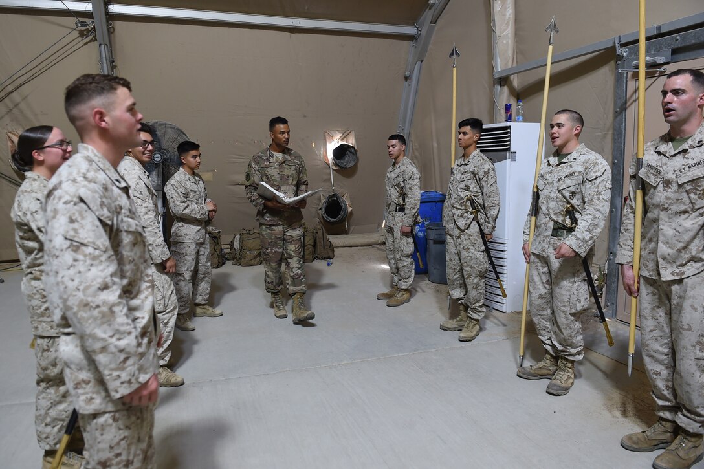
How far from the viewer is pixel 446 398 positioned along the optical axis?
2.58 metres

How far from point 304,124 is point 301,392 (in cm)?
483

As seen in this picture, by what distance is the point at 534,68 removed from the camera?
4.31 metres

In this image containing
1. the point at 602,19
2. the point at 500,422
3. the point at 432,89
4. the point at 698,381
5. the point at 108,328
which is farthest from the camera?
the point at 432,89

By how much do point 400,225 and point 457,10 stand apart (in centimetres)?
331

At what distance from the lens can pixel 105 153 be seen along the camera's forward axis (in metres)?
1.28

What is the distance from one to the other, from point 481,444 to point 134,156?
2.70 meters

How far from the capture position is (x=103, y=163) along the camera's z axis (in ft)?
4.05

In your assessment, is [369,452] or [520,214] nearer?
[369,452]

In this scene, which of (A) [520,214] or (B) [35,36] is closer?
(A) [520,214]

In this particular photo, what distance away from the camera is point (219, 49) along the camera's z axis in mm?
5949

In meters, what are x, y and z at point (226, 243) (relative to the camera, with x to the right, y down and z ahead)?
(-1.86, 0.13, 6.56)

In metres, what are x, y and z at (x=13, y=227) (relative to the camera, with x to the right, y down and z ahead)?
(-4.41, -0.09, 5.78)

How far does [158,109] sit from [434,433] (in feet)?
17.9

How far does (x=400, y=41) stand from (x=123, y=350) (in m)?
6.62

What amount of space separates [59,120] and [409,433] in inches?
227

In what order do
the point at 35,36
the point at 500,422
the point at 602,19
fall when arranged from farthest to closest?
the point at 35,36 > the point at 602,19 > the point at 500,422

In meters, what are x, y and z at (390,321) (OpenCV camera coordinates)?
(0.34, 0.76, 3.90)

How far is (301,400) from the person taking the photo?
2576mm

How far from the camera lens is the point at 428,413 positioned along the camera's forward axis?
243 cm

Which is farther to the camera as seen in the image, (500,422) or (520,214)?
(520,214)

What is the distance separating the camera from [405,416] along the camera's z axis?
2398mm

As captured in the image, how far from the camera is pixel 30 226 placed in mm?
1729
